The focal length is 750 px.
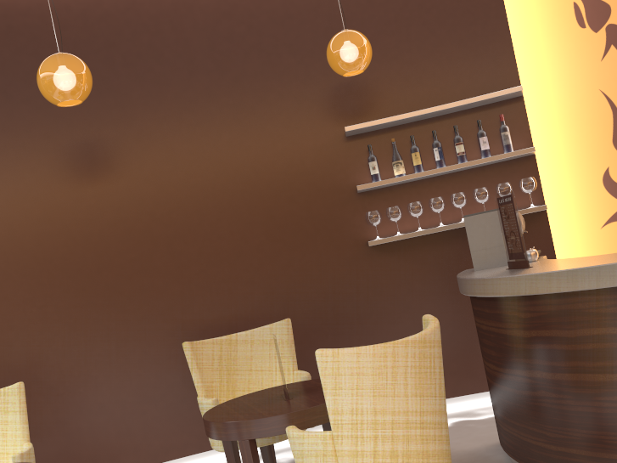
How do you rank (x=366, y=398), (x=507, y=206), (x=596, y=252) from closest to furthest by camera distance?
(x=366, y=398) < (x=507, y=206) < (x=596, y=252)

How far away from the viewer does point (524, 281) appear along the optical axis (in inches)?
138

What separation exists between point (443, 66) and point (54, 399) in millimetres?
3801

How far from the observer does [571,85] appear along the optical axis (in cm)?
621

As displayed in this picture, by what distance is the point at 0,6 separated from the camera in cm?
559

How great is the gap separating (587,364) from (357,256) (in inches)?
105

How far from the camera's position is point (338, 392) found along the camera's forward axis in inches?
116

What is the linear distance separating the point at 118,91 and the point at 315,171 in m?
1.60

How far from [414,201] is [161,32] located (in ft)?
7.63

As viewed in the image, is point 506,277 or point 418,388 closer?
point 418,388

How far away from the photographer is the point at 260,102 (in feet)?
19.3

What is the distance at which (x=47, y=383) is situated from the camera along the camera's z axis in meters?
5.43

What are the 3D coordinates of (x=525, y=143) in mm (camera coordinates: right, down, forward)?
(1622, -651, 5633)

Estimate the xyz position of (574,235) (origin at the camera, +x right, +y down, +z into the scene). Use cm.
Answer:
(222, 4, 627)

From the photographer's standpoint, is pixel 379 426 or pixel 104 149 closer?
pixel 379 426

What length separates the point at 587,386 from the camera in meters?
3.35

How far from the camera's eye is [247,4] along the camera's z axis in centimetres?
590

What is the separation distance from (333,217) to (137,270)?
60.6 inches

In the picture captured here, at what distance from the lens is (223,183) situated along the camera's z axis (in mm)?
5811

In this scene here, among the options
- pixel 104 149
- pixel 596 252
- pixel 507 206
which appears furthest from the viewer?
pixel 596 252

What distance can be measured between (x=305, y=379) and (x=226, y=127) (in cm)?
221

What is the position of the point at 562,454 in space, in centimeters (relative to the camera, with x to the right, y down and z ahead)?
(121, 106, 354)

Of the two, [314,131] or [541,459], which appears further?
[314,131]
